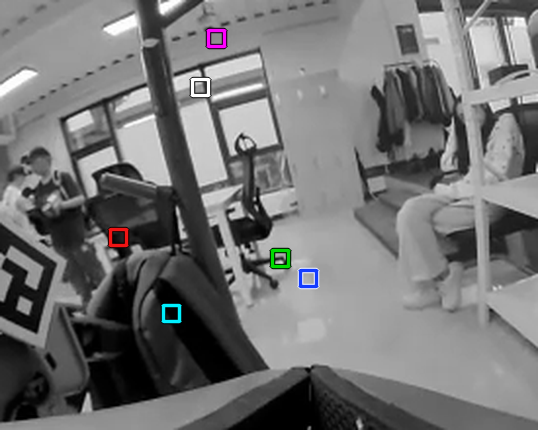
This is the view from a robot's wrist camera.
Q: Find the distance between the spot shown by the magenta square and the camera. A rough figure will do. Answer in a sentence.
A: In this image, the depth of the spot shown by the magenta square is roughly 3.7 m.
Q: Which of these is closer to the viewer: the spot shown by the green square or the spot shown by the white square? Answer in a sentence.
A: Of the spot shown by the green square and the spot shown by the white square, the lower depth value goes to the spot shown by the green square.
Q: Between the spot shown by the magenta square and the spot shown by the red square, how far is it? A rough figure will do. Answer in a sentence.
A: Between the spot shown by the red square and the spot shown by the magenta square, the distance is 3.1 m.
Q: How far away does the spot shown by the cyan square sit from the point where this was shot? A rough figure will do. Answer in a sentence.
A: The distance between the camera and the spot shown by the cyan square comes out to 0.3 m.
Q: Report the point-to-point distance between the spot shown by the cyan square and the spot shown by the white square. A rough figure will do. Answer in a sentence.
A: The direct distance between the spot shown by the cyan square and the spot shown by the white square works out to 4.4 m.
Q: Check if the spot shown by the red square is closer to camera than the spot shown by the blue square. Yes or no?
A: Yes.
